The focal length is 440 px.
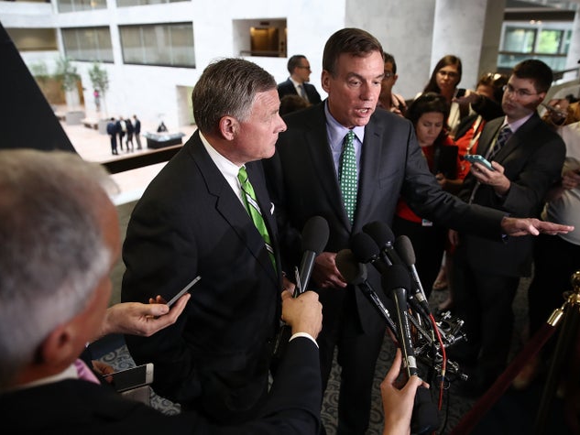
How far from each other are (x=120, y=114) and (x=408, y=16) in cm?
1860

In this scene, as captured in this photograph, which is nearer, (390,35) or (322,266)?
(322,266)

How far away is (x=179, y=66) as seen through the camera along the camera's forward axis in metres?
17.5

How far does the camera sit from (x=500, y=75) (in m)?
4.23

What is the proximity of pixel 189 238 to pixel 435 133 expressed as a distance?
2013 millimetres

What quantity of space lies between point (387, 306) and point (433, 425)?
3.57 ft

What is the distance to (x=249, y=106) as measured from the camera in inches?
59.9

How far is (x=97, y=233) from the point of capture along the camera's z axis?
638mm

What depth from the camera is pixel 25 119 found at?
2162 mm

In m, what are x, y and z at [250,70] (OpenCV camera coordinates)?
(-0.14, -0.51, 1.53)

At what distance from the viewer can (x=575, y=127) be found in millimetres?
2455

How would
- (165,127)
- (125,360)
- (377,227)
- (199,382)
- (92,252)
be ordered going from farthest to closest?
(165,127), (125,360), (199,382), (377,227), (92,252)

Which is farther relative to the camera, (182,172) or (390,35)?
(390,35)

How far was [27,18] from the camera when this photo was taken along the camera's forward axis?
26220 millimetres

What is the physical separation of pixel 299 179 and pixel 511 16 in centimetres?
2217

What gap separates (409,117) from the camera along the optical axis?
2946 millimetres

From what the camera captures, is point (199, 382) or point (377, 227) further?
point (199, 382)

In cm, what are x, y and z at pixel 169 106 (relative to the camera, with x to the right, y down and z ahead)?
(-531, -487, 1920)

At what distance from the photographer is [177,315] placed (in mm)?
1283

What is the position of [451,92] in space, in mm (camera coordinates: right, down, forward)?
(1524, -1177, 4090)

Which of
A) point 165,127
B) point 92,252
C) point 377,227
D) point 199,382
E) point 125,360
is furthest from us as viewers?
point 165,127

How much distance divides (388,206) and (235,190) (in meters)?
0.79

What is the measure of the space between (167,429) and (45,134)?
1947mm
